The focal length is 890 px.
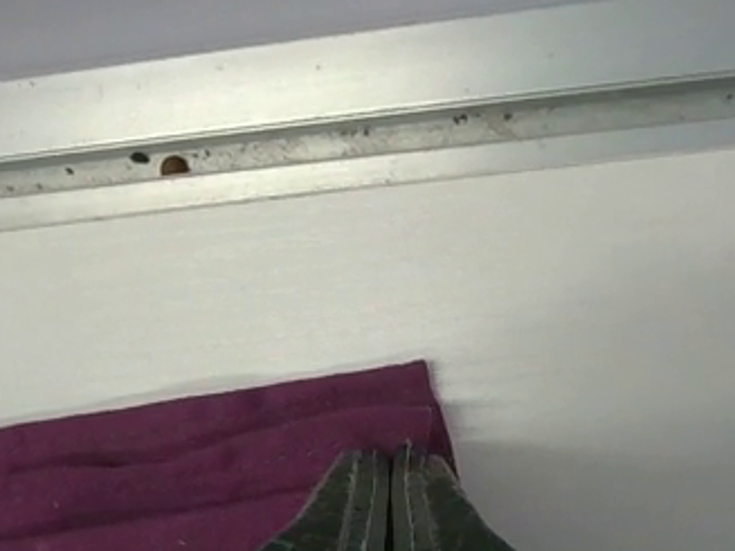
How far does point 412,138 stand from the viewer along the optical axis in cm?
20.3

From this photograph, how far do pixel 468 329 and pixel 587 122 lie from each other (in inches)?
2.34

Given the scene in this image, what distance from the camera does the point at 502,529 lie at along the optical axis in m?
0.160

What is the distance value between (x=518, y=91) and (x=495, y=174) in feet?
0.097

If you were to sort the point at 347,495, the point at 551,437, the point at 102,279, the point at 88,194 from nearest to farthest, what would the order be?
1. the point at 347,495
2. the point at 551,437
3. the point at 102,279
4. the point at 88,194

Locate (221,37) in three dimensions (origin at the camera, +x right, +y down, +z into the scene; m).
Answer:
(-0.034, -0.055, 0.213)

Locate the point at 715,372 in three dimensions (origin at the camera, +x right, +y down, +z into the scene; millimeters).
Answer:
(64, 18, 159)

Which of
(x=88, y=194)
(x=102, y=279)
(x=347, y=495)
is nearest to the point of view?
(x=347, y=495)

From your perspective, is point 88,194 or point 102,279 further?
point 88,194

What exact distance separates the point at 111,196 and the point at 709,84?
135 mm

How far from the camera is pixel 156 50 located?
0.709 feet

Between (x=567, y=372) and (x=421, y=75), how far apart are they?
0.249 feet

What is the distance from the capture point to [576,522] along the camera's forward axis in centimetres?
15.8

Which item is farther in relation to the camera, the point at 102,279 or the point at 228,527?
the point at 102,279

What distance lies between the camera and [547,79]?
0.193 m

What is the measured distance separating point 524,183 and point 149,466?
0.091 m

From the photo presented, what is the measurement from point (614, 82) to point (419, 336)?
0.071m

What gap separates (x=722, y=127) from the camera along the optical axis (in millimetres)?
187

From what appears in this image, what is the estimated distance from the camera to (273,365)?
0.572ft

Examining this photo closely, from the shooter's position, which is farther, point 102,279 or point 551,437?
point 102,279

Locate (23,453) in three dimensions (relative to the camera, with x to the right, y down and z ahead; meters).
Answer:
(-0.069, 0.036, 0.177)

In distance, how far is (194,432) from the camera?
171mm

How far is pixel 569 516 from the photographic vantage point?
0.158m
